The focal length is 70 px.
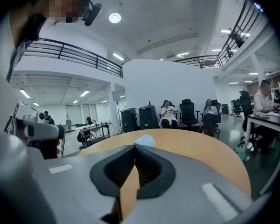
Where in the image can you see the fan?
(146, 140)

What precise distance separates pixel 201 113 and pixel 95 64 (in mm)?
3980

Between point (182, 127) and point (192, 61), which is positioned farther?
point (192, 61)

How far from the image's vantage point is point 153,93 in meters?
2.726

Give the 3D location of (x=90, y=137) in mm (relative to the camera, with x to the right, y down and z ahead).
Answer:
(-1802, 921, 2123)

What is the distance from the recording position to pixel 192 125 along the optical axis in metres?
1.981

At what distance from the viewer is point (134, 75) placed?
3008 mm

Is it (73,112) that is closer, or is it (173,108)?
(173,108)

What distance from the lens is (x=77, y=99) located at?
3.941m

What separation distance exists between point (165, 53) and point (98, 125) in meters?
7.010

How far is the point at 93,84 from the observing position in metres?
2.773

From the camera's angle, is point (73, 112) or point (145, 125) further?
point (73, 112)

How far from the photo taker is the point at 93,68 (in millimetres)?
1964

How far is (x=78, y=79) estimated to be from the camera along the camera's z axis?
1.989m

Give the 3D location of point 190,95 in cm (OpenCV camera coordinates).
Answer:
(176.3, -56.0, 212.5)

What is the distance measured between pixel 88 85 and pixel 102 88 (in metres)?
0.876

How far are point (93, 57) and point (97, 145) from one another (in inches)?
123.94

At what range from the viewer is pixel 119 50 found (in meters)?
3.204
